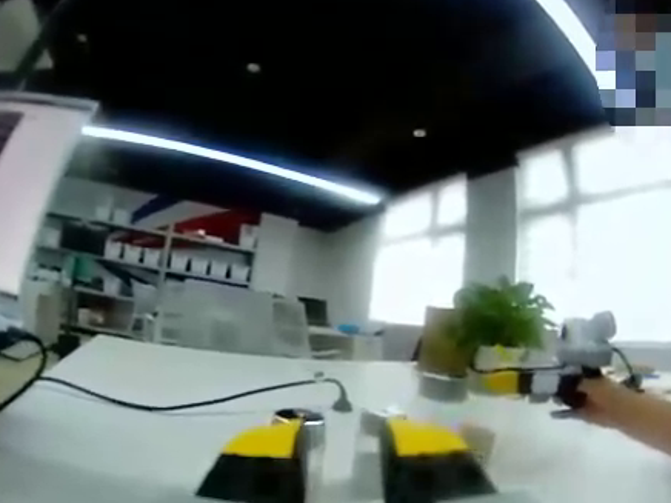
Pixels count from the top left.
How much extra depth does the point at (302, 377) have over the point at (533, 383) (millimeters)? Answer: 506
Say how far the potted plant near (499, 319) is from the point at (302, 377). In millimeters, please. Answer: 658
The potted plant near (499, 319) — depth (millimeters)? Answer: 947
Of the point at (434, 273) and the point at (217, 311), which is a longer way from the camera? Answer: point at (434, 273)
